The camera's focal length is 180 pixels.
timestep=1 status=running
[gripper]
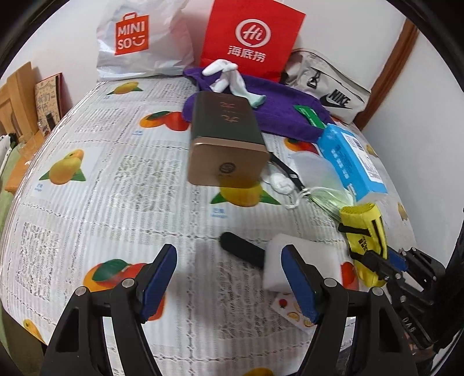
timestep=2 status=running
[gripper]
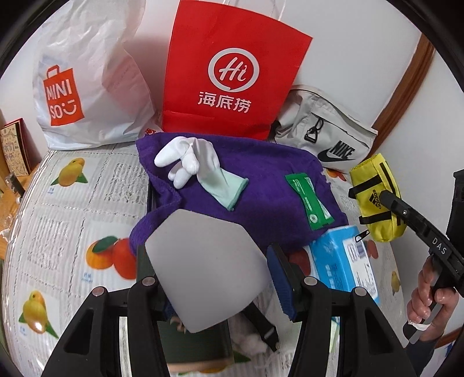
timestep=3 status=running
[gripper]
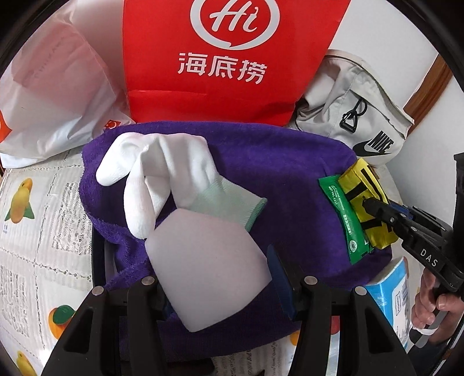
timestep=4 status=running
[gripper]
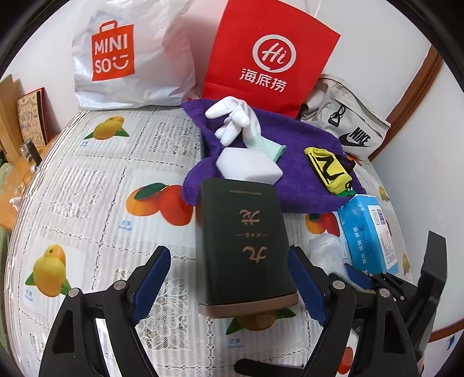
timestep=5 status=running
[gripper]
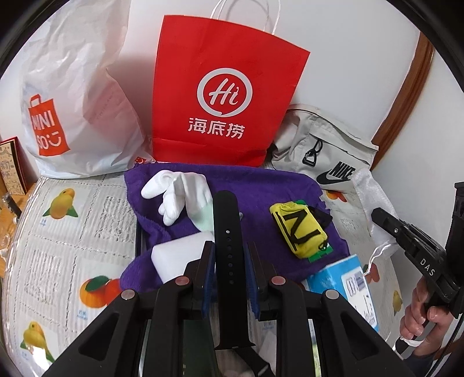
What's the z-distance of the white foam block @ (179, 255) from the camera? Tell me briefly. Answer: Maybe 18.5 cm.
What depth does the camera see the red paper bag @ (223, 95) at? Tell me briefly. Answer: Maybe 24.1 cm.
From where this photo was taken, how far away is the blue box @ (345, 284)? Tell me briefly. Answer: 19.5 cm from the camera.
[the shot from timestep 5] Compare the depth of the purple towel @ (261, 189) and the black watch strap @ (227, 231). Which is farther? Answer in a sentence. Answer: It's the purple towel.
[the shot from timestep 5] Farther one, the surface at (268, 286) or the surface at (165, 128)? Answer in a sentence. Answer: The surface at (165, 128) is the farther one.
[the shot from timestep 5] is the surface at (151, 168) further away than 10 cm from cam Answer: Yep.
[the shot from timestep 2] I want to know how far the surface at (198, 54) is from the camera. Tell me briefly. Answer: About 20.9 cm.
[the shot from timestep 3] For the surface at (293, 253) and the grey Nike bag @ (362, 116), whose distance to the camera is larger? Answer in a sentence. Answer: My answer is the grey Nike bag @ (362, 116).
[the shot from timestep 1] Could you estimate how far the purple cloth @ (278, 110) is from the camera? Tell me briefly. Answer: Approximately 35.7 cm.
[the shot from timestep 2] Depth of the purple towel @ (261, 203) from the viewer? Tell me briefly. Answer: Depth: 29.2 cm.
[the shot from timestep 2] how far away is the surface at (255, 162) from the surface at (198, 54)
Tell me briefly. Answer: Estimated: 23.5 cm.
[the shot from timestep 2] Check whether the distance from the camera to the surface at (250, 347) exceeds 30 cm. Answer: Nope.
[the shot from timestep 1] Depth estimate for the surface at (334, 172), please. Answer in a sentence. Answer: The depth is 25.3 cm.
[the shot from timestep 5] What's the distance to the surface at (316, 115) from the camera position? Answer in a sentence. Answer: The depth is 30.0 cm.
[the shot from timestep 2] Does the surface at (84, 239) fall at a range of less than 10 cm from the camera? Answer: Nope.
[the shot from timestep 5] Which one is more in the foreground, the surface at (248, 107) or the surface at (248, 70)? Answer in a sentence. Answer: The surface at (248, 70) is the nearer one.
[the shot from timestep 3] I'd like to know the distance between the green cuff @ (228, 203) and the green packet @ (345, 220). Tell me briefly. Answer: Around 16.0 cm, point to point.
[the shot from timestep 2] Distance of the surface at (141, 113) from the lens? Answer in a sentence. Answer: It's 26.7 cm away.
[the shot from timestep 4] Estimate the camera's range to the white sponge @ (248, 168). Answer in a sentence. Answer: The depth is 20.8 cm.
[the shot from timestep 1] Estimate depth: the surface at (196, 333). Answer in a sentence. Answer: That's 12.2 cm.
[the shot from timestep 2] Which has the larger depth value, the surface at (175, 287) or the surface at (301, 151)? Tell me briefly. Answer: Looks like the surface at (301, 151).
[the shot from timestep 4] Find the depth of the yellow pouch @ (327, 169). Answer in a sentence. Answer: I'd say 30.6 cm.
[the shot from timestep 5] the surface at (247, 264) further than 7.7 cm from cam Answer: Yep.
